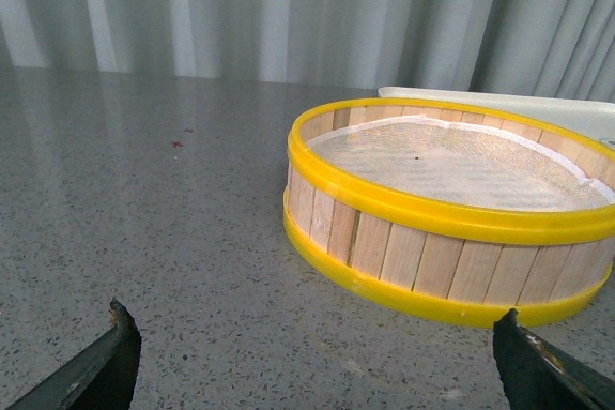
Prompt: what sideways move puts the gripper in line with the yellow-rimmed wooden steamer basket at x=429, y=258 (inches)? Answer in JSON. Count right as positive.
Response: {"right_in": 2.6}

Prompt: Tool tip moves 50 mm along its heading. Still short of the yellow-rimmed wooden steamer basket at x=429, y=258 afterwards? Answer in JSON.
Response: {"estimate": true}

